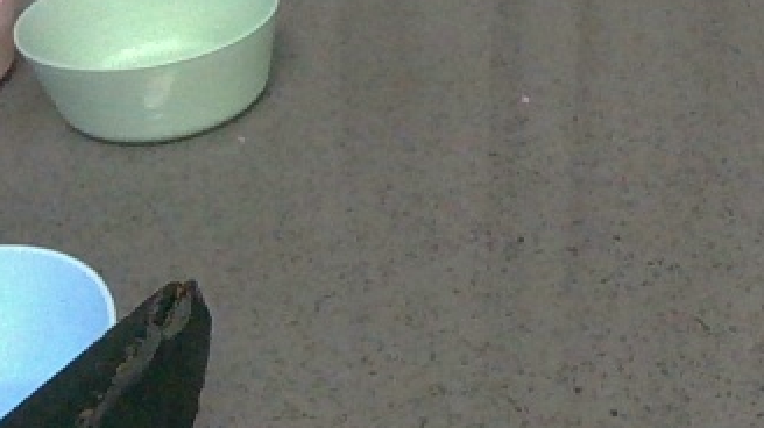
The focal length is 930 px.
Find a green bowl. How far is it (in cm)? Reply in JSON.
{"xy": [94, 47], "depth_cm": 46.4}
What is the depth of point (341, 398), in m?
0.29
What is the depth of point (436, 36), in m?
0.50
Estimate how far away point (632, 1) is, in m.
0.54
